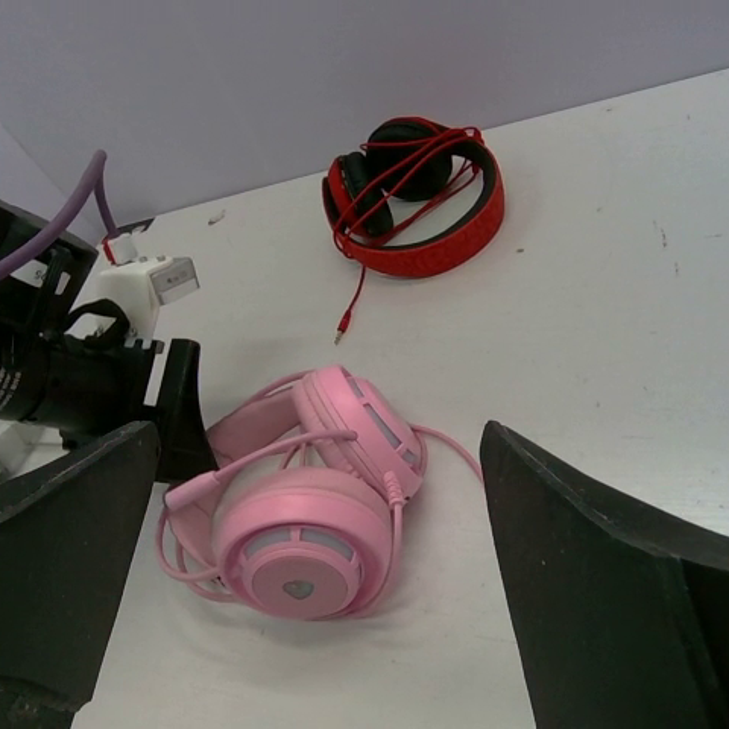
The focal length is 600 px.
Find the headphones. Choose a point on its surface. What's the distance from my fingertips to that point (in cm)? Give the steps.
Where the fingertips would meet: pixel (317, 440), depth ≈ 14.9 cm
Headphones: pixel (299, 542), depth ≈ 31.6 cm
Forward = object depth - fingertip depth = 31.6 - 14.9 = 16.7 cm
Right of the fingertips ≈ -1.6 cm
Down from the fingertips ≈ 7.3 cm
Distance = √(forward² + right² + down²) = √(16.7² + (-1.6)² + 7.3²) = 18.3 cm
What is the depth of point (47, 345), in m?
0.336
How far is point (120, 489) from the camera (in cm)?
12.7
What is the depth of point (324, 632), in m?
0.374
